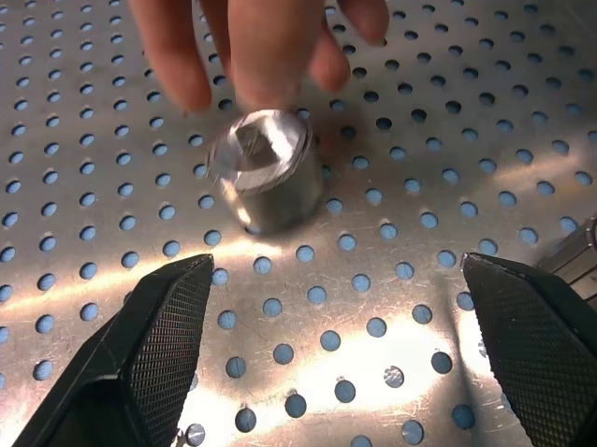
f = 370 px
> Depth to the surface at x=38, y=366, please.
13.2 centimetres
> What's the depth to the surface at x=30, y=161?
17.7 centimetres
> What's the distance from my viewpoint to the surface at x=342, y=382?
12.2 centimetres
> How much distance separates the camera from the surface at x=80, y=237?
15.5 centimetres
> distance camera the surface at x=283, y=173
12.0 centimetres
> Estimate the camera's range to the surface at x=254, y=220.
13.7 centimetres
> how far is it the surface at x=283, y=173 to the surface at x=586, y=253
9.2 centimetres
